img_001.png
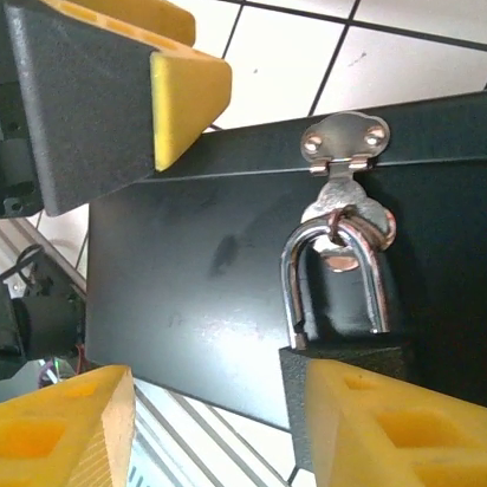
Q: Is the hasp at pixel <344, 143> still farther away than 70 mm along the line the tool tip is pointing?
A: No.
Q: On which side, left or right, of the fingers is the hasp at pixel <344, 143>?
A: Right.
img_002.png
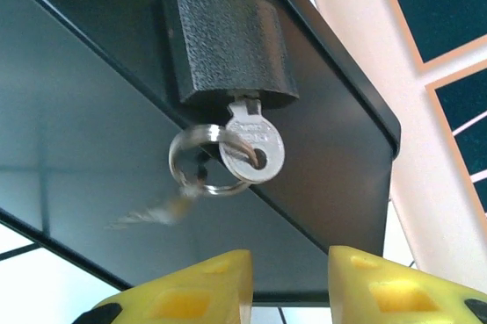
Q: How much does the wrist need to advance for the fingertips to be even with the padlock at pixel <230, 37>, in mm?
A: 20 mm.
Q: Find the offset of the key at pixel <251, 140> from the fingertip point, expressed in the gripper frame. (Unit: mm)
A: Left: 9 mm / up: 33 mm / forward: 9 mm.
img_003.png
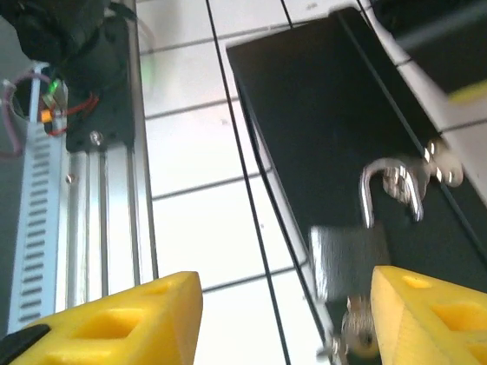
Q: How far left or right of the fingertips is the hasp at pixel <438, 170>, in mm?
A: Right: 73 mm.
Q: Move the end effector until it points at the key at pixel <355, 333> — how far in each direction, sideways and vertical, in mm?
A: Right: 27 mm / down: 43 mm.
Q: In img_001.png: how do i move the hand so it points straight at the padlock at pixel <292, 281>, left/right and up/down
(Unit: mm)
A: Right: 20 mm / up: 5 mm.
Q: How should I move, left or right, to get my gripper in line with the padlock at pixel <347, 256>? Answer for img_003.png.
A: Right.
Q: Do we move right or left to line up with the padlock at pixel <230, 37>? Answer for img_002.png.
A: Left.
